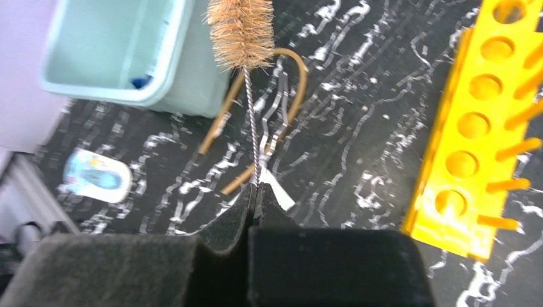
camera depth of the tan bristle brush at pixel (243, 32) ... 114mm
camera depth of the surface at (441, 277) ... 279mm
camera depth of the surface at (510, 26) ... 214mm
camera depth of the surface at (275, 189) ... 361mm
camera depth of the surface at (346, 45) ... 358mm
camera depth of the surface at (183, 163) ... 424mm
